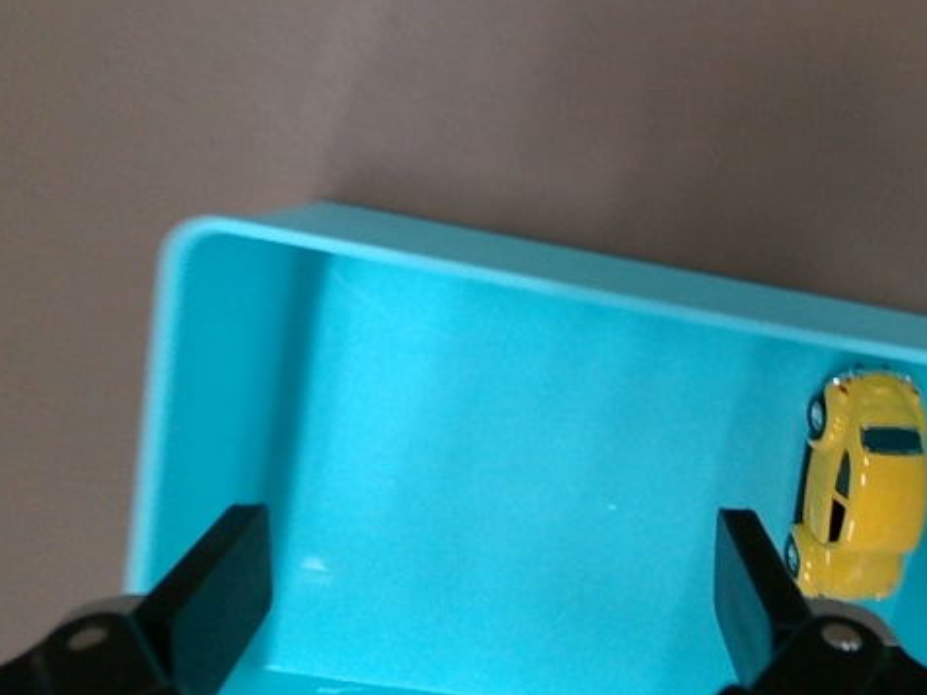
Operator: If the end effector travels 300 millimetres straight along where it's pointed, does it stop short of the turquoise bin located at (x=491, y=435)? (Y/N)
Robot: N
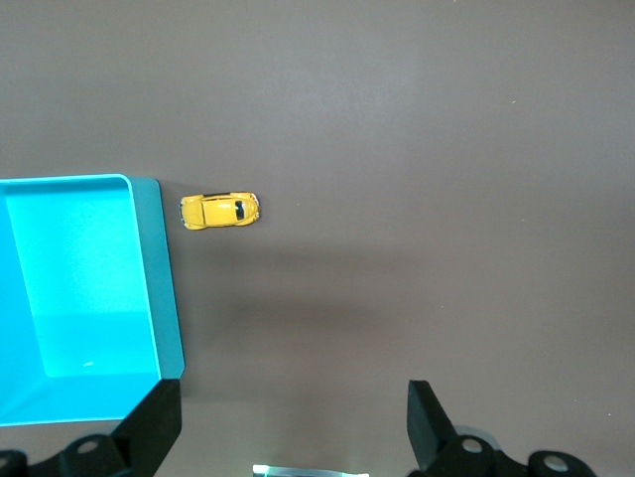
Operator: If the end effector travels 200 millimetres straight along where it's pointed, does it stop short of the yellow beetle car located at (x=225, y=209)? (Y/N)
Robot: Y
